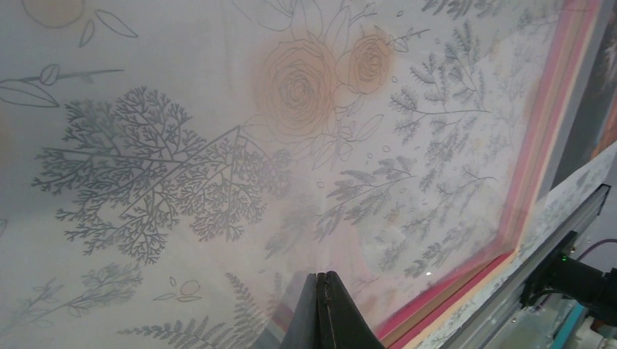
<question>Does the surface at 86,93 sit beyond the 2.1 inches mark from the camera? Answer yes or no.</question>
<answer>Yes.</answer>
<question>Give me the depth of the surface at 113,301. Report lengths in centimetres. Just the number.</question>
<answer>11.0</answer>
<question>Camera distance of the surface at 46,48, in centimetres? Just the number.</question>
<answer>7.8</answer>
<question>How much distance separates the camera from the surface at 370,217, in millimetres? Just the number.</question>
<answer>186</answer>
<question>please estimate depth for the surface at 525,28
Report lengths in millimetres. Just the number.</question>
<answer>226</answer>
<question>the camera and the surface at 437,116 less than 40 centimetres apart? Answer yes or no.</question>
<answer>Yes.</answer>
